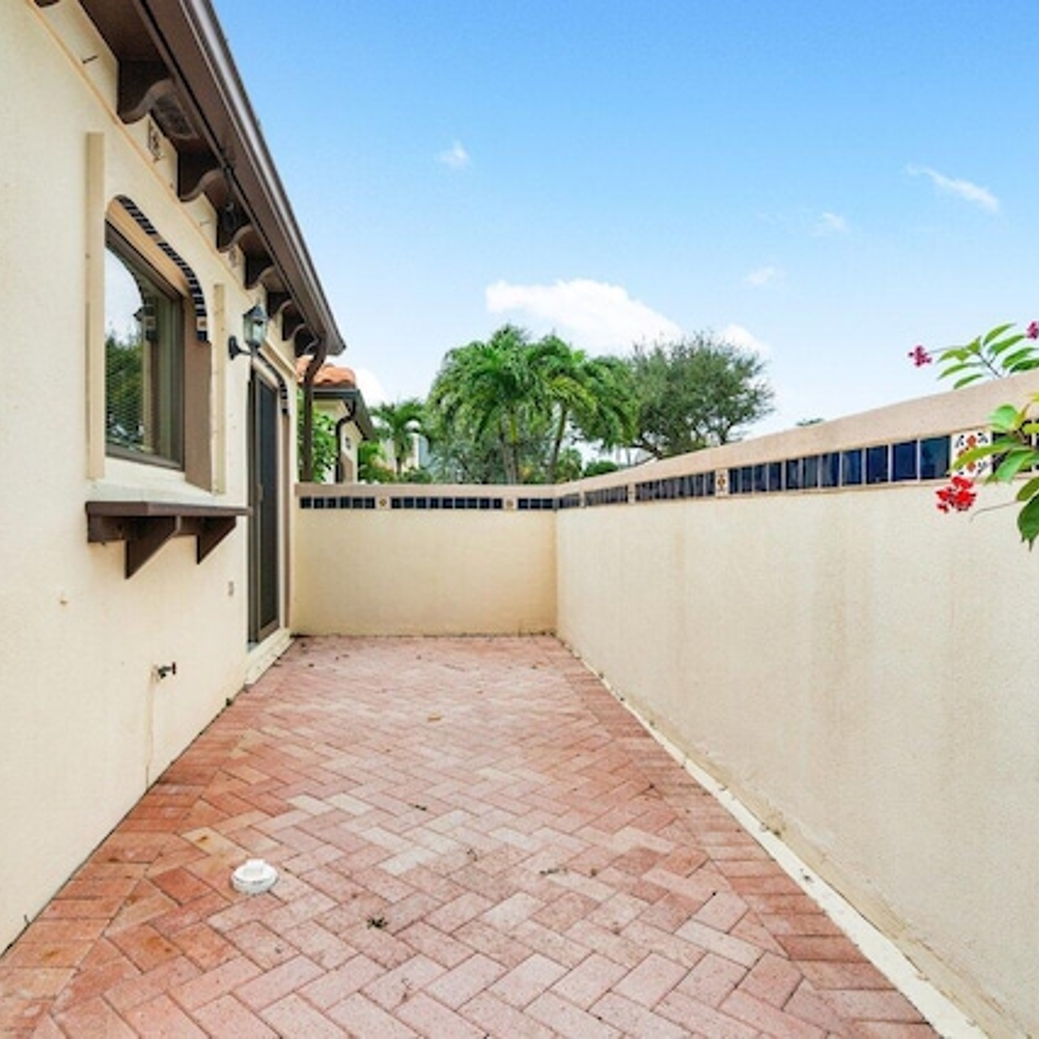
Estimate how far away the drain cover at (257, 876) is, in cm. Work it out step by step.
Edges: (230, 876), (278, 876)
Actual size ≈ 20.5 cm
Apparent size = 278 - 230 = 48 px
Focal length ≈ 690 px
Depth = focal length · actual size / apparent size = 690 · 20.5 / 48 = 294.7 cm
